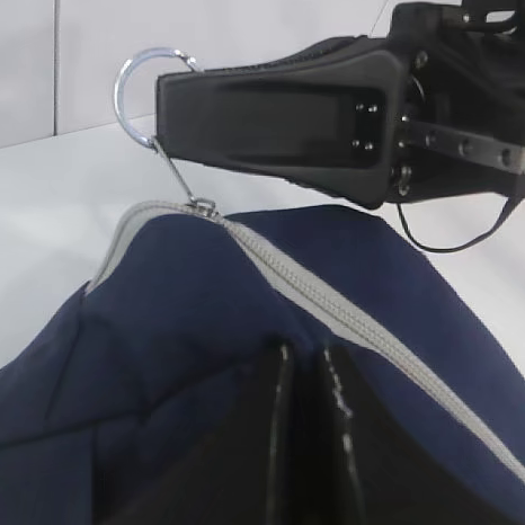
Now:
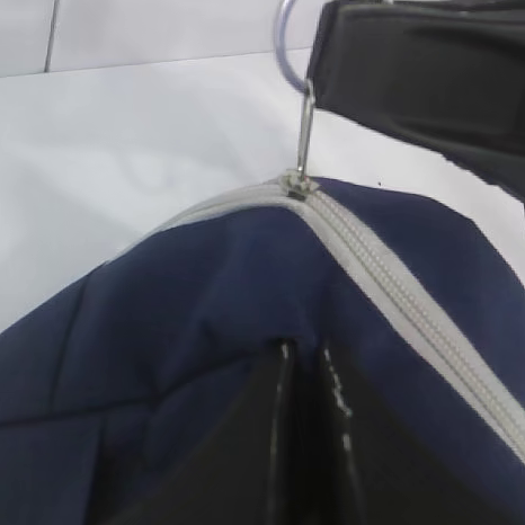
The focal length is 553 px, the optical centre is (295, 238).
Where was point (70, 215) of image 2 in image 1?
[76, 257]
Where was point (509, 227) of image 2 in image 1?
[484, 227]
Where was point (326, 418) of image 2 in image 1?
on the gripper
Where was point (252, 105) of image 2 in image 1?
hidden
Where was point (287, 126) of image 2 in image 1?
hidden
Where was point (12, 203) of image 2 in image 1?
[29, 252]
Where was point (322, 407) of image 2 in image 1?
on the gripper
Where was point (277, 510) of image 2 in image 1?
on the gripper
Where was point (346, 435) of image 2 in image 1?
on the gripper
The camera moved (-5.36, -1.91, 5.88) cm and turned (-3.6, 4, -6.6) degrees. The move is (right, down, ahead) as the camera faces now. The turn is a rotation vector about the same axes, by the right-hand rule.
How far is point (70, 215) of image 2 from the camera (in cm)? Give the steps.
Match in image 1: (76, 257)
Lens distortion: small
Without the rotation = (76, 257) rotated by (3.6, -4, 6.6) degrees = (31, 194)
Disparity in x = 31 - 70 = -39 px
Pixels from centre = 31 - 295 = -264 px
Depth = (focal length * move right - pixels from centre * move ahead) / disparity = (553 * (-5.36) - (-264) * 5.88) / (-39) = (-2964.08 - (-1552.32)) / (-39) = -1411.76 / (-39) = 36.2 cm
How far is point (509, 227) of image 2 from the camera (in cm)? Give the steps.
Match in image 1: (484, 227)
Lens distortion: small
Without the rotation = (484, 227) rotated by (3.6, -4, 6.6) degrees = (444, 212)
Disparity in x = 444 - 509 = -65 px
Pixels from centre = 444 - 295 = 149 px
Depth = (focal length * move right - pixels from centre * move ahead) / disparity = (553 * (-5.36) - 149 * 5.88) / (-65) = (-2964.08 - 876.12) / (-65) = -3840.2 / (-65) = 59.1 cm
